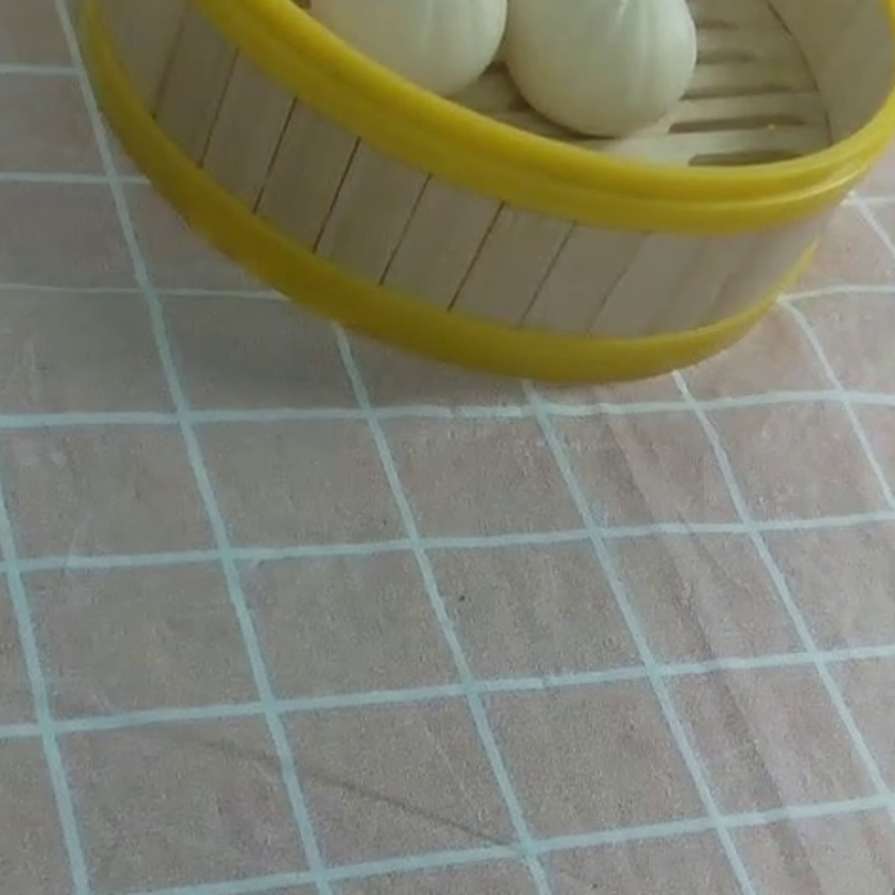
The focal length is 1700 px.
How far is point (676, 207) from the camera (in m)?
0.41
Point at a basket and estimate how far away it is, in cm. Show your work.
Pixel: (534, 252)
Opposite edges: (127, 148), (884, 148)
Span in the image = 884 - 127 = 757 px
Physical span: about 19.6 cm
Depth = focal length * physical span / span in the image = 1700 * 19.6 / 757 = 44.0 cm
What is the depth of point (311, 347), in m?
0.44
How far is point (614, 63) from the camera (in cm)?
43.6
